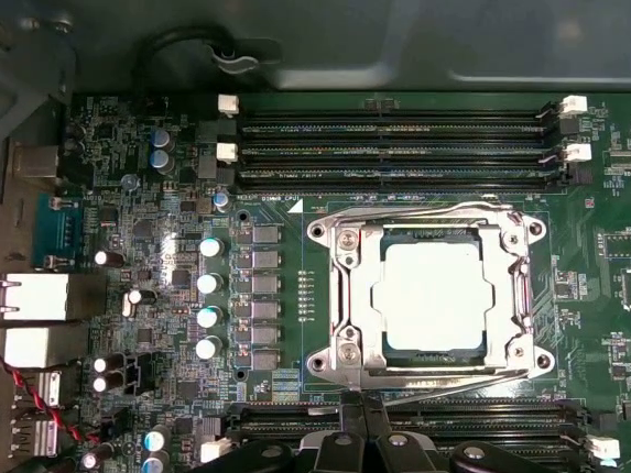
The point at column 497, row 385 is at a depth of 17.7 cm.
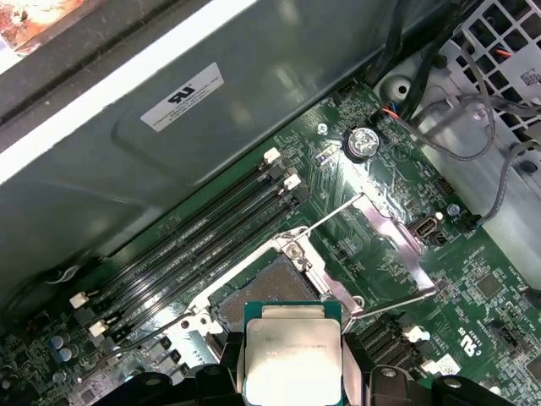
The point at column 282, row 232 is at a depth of 21.5 cm.
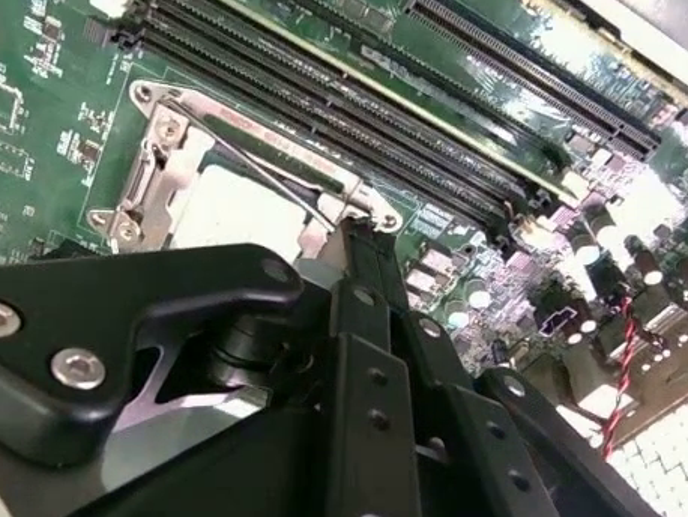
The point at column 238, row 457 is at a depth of 7.5 cm.
